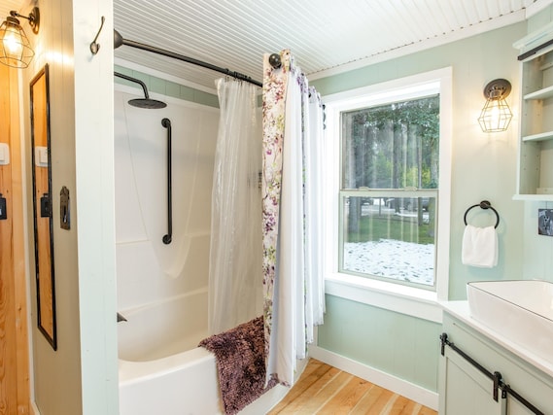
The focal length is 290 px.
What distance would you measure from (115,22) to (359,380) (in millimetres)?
2953

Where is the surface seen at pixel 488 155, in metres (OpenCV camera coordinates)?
(1.24, -0.31, 1.66)

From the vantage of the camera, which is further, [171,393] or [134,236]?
[134,236]

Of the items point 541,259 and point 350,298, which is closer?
point 541,259

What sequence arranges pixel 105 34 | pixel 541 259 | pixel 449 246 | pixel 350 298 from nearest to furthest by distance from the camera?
pixel 105 34 → pixel 541 259 → pixel 449 246 → pixel 350 298

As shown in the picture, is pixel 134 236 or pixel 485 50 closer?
pixel 485 50

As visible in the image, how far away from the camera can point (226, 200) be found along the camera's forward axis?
1.89 meters

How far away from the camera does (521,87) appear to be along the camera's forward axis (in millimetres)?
1441

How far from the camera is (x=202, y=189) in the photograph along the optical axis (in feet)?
8.92

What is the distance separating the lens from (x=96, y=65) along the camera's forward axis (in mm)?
998

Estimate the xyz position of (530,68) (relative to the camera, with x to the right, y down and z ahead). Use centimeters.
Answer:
(128, -70, 143)

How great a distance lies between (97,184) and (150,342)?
168 centimetres

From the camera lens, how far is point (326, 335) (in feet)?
7.89

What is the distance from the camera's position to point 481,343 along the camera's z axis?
1.17 m

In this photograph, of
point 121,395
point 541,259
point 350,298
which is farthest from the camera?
point 350,298

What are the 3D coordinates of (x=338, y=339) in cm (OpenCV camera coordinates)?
(51, 108, 233)

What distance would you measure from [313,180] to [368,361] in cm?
144

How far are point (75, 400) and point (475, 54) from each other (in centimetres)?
259

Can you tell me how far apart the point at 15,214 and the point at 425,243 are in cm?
264

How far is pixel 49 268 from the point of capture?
1322mm

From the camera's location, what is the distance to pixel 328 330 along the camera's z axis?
2388 mm

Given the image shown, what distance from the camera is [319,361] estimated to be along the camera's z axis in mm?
2430

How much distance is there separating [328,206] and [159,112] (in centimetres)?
164
